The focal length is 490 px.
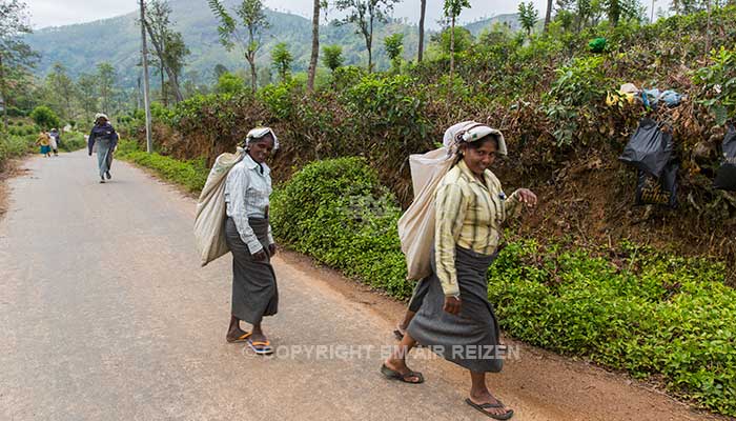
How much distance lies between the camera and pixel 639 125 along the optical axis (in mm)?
4629

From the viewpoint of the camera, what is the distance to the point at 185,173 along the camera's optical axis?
1227cm

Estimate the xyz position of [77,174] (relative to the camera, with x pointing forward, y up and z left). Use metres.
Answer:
(13.88, 1.03, 8.27)

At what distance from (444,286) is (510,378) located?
3.49ft

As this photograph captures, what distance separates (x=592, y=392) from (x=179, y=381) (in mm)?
2654

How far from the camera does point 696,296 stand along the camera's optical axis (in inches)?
152

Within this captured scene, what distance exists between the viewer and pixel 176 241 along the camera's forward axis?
6.69m

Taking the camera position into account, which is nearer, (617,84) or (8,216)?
(617,84)

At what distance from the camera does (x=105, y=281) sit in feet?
16.6

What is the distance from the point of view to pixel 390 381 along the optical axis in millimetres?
3215

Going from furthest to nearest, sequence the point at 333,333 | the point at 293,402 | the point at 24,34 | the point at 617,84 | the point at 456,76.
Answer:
1. the point at 24,34
2. the point at 456,76
3. the point at 617,84
4. the point at 333,333
5. the point at 293,402

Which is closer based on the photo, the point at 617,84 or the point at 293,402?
the point at 293,402

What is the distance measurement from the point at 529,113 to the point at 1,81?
105ft

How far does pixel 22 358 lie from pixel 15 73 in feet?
116

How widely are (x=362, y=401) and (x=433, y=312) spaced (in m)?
0.71

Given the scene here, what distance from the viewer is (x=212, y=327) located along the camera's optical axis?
13.1 ft

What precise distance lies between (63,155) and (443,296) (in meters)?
26.8

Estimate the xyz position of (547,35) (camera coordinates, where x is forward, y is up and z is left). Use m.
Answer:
(19.34, 6.94, -7.11)

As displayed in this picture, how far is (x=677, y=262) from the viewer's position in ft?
14.5

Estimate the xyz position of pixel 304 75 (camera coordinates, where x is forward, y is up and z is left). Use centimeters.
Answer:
(2128, 589, 277)

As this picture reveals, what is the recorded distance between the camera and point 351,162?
700cm

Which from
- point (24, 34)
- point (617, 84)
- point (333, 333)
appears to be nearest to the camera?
point (333, 333)

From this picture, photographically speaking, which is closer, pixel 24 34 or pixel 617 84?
pixel 617 84
